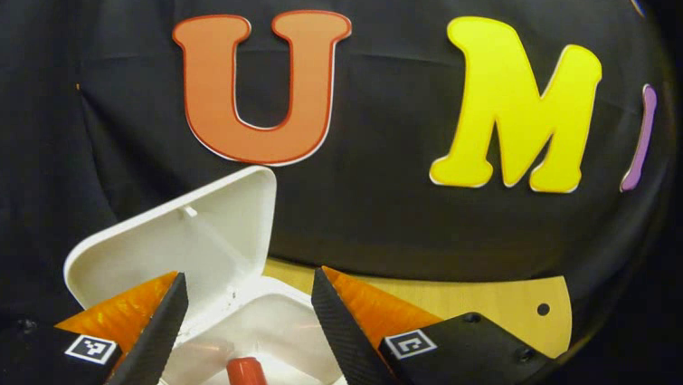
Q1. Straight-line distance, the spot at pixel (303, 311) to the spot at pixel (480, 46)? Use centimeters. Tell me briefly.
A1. About 46 centimeters.

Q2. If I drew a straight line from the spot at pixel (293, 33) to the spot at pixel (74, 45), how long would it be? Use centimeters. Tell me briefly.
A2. 51 centimeters

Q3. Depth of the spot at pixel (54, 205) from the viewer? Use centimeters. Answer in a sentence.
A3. It's about 43 centimeters away.

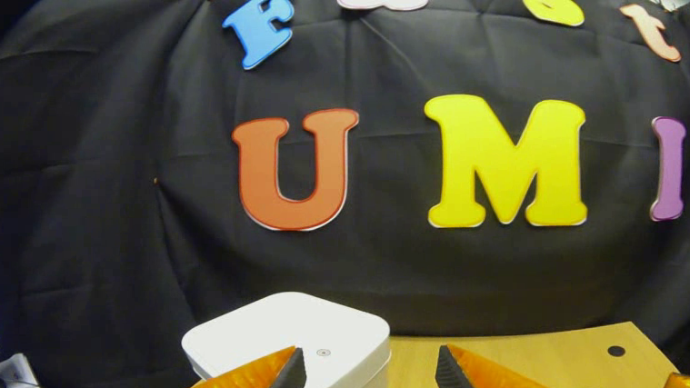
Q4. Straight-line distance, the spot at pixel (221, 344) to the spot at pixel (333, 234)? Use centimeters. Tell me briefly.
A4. About 37 centimeters.

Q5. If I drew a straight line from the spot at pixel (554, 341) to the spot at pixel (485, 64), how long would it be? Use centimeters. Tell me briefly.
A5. 75 centimeters

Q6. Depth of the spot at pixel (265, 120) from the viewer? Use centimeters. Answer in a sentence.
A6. It's about 64 centimeters away.

